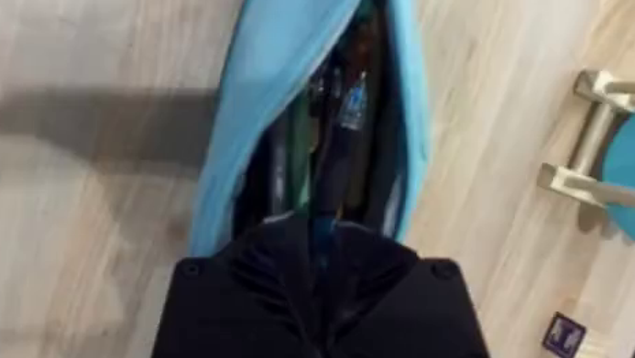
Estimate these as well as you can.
which farther the bag located at column 269, row 73 or the point at column 604, row 131: the point at column 604, row 131
distance from camera to the point at column 632, row 0: 0.351 metres
estimated depth of the point at column 312, row 58: 0.201 metres
farther-by the point at column 560, row 138 vs the point at column 320, row 213: 0.157 metres
the point at column 156, row 211 depth estimate: 0.270 metres
the point at column 108, row 309 distance to camera: 0.271 metres
